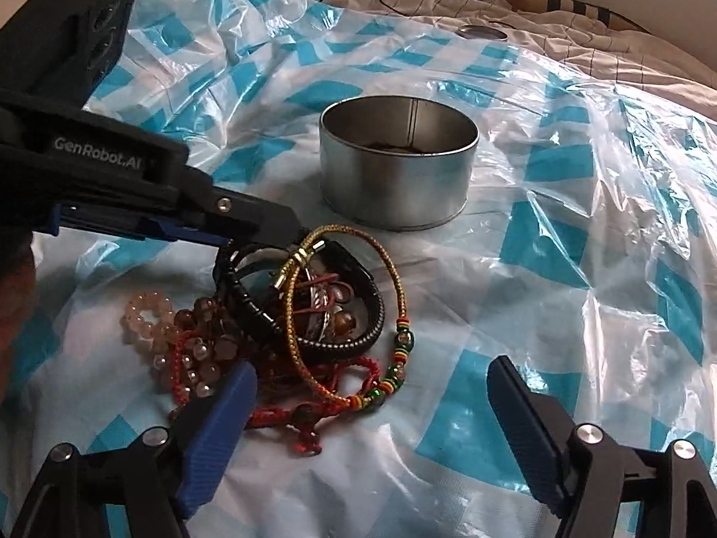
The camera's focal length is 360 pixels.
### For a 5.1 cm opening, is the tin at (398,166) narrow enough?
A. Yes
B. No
B

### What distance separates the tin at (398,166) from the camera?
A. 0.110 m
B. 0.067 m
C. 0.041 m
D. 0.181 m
D

